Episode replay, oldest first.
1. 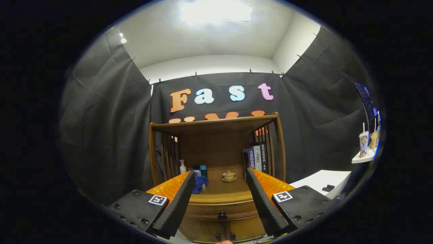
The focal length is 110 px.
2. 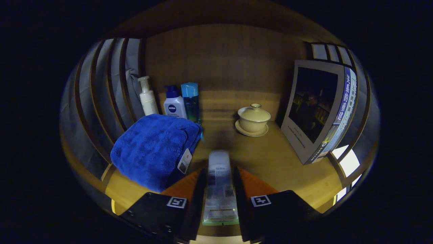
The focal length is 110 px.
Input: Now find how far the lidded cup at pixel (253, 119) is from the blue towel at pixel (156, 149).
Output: I get 21.7 centimeters.
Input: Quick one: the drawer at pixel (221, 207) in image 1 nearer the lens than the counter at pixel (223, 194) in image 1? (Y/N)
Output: Y
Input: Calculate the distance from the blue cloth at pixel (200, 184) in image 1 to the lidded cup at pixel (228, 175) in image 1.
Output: Straight line: 20.6 centimeters.
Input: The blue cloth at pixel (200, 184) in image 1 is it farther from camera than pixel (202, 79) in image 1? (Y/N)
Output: N
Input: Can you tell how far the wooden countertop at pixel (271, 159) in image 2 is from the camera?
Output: I'd say 22.0 centimeters.
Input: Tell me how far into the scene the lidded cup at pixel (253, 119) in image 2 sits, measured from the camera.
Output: Its depth is about 25.1 centimeters.
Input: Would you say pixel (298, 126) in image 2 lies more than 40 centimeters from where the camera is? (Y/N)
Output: N
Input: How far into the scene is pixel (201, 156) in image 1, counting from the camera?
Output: It's about 79.0 centimeters away.
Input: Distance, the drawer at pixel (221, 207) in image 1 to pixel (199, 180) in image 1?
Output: 23.1 centimeters or so.
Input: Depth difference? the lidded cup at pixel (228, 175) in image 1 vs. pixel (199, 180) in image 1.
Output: That's about 8.6 centimeters.
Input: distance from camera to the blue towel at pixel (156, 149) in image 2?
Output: I'd say 16.4 centimeters.
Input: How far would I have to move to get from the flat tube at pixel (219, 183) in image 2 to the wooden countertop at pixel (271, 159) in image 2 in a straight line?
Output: Roughly 15.3 centimeters.
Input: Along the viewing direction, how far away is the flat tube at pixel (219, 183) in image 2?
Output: Roughly 11.9 centimeters from the viewpoint.
